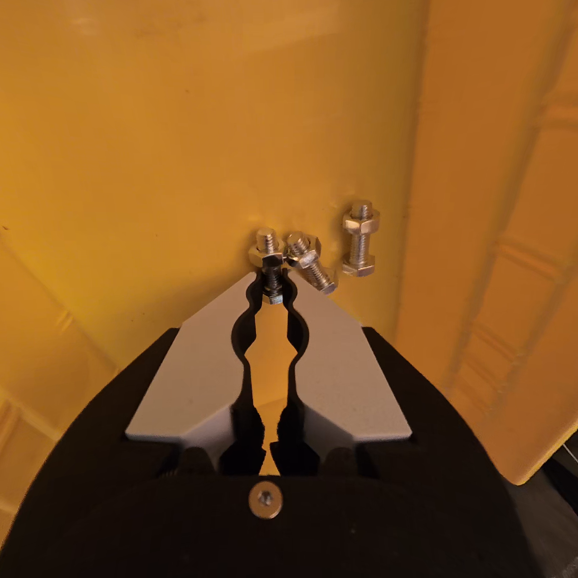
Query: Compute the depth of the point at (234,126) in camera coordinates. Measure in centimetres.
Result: 11.5
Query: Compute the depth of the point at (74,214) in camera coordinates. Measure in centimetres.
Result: 11.4
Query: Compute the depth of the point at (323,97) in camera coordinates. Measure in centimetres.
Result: 11.9
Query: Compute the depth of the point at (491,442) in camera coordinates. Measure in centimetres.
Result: 16.8
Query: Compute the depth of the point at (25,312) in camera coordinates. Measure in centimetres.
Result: 11.0
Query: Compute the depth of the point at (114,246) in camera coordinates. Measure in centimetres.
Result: 12.5
